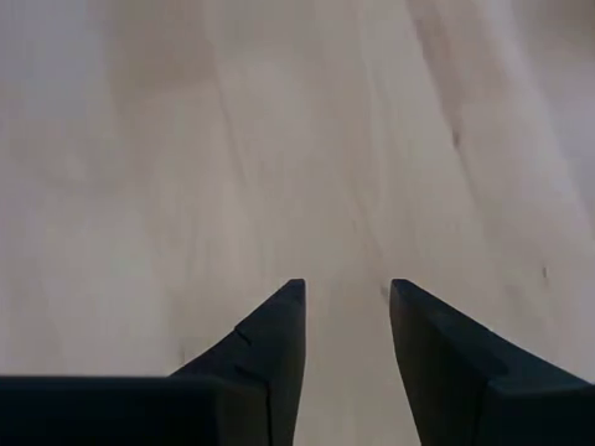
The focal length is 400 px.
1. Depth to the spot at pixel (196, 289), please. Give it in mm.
Approx. 181 mm.
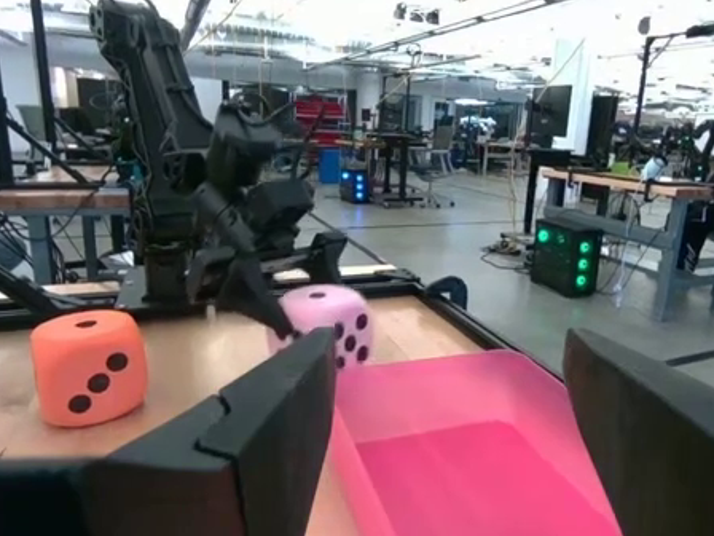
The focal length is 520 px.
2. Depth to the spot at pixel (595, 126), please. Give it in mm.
Approx. 3531 mm.
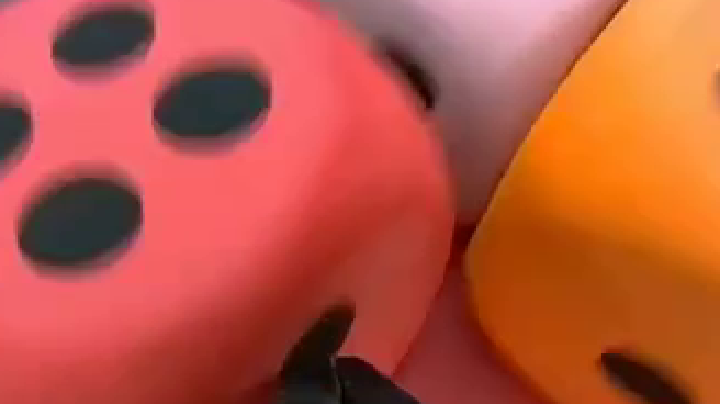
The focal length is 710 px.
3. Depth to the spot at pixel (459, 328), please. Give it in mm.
Approx. 155 mm.
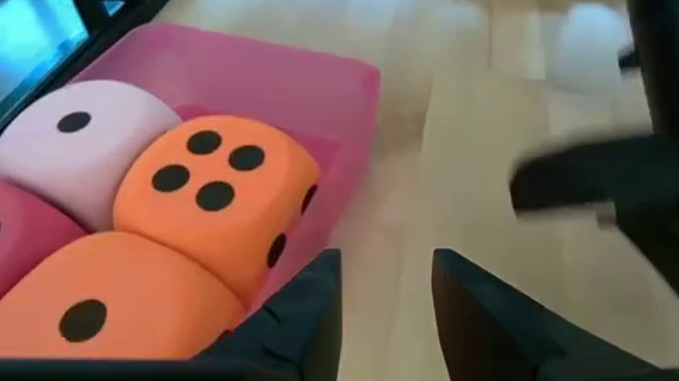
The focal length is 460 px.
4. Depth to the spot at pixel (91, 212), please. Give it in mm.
Approx. 225 mm.
